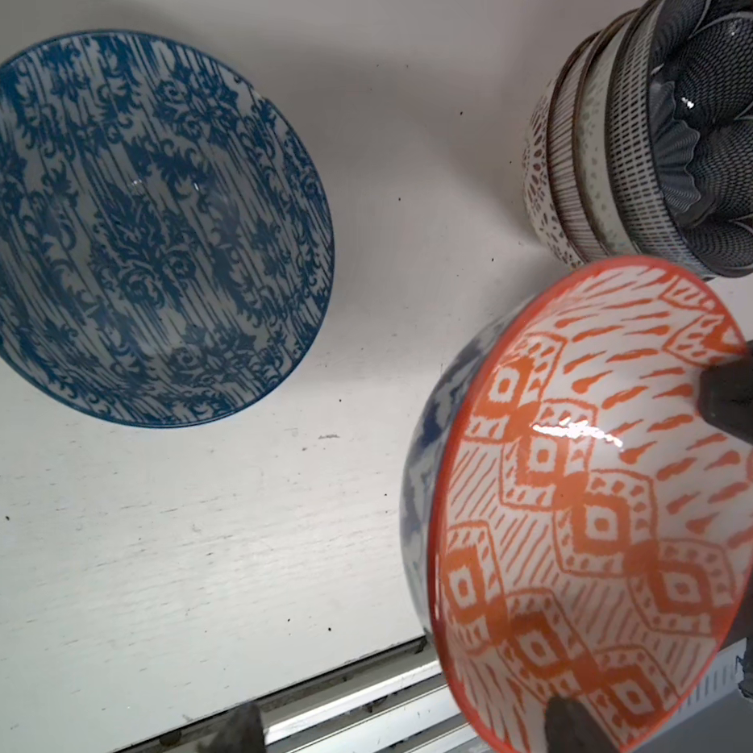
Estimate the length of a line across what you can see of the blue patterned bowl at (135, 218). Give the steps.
Real size ≈ 11.6 cm
Opposite edges: (5, 359), (265, 99)
Size in the image = √((265 − 5)² + (359 − 99)²) = 368 px
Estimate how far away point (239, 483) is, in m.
0.255
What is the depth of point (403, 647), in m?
0.312
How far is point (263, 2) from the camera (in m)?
0.236
